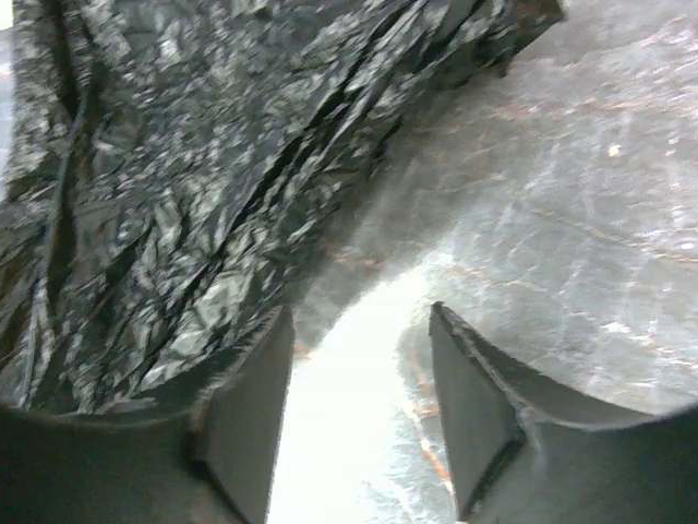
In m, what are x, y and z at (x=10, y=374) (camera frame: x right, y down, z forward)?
(-0.128, 0.043, 0.182)

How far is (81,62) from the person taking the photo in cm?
22.5

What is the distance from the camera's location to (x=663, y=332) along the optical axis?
16.3cm

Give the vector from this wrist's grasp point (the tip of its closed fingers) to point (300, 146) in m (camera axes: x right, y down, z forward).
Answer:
(-0.021, -0.058, 0.019)

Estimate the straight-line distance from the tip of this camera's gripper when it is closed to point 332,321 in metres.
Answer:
0.067

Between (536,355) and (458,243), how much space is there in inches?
2.13

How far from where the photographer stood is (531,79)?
0.650ft

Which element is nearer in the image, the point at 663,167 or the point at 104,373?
the point at 663,167

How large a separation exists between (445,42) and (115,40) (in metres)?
0.170

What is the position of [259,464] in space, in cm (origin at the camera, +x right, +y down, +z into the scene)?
(-1.9, 4.3, 10.1)

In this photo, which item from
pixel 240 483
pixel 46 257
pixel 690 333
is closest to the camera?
pixel 240 483

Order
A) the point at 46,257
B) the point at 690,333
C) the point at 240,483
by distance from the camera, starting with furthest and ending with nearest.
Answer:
the point at 46,257 > the point at 690,333 > the point at 240,483

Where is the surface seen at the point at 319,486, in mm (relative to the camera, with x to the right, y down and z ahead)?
(-13, 97, 203)

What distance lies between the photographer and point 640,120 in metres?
0.178

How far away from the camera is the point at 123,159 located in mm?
208

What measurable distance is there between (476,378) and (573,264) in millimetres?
112

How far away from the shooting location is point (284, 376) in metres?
0.128

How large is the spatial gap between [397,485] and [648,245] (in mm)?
135

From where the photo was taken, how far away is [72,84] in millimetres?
221

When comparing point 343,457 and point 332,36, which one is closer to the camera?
point 332,36

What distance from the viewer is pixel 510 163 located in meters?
0.195

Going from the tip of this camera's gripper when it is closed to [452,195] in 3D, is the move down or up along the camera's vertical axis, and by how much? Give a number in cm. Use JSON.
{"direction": "up", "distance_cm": 4.6}

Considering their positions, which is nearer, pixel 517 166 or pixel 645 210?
pixel 645 210

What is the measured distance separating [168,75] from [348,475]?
7.52 inches

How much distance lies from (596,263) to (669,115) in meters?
0.064

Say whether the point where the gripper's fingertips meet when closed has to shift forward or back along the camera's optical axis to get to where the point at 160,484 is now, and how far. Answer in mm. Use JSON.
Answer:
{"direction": "back", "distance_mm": 93}

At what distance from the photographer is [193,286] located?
19.4 centimetres
